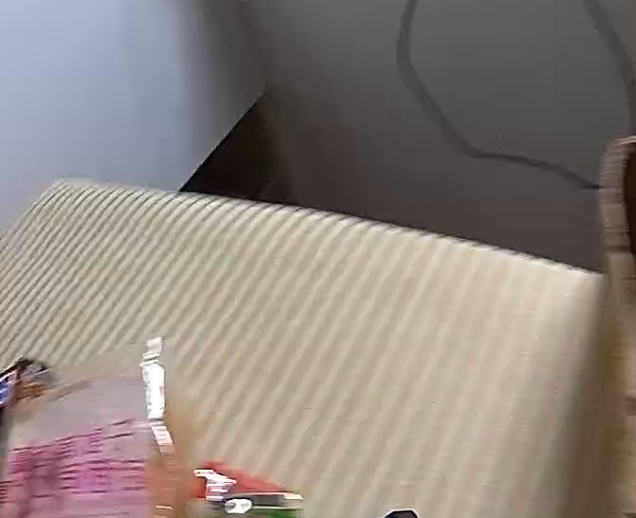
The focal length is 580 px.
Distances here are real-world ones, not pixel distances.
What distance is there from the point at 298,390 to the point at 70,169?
1.106ft

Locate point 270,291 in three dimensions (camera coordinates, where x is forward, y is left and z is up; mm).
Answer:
(287, 23, -16)

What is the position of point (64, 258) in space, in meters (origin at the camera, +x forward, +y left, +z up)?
(0.349, 0.160, 0.003)

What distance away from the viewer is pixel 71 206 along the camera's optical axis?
38.4 cm

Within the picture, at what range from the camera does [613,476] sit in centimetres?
17.1

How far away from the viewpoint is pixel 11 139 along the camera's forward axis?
42.0cm

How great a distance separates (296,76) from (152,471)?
535mm

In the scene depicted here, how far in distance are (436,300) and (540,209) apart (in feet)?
1.27

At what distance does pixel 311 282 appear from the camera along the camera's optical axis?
285 millimetres

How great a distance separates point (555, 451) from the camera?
20.1 cm

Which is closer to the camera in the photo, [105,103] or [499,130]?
[105,103]

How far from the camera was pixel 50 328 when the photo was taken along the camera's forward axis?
30.8cm

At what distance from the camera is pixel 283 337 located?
0.27 metres

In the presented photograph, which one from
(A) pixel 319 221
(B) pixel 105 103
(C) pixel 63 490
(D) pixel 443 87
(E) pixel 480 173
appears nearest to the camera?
(C) pixel 63 490

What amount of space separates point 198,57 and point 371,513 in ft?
1.67

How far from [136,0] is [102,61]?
0.246 feet

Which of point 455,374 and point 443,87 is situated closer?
point 455,374

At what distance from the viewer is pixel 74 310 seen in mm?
314

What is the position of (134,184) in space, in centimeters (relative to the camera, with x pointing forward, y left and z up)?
(54.5, 17.4, 7.5)

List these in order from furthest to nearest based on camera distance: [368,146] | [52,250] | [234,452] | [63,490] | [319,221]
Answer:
[368,146] > [52,250] > [319,221] > [234,452] > [63,490]

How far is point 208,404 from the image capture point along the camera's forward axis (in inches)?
9.83

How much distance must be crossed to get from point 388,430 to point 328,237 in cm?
11.3

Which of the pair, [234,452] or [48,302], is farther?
[48,302]
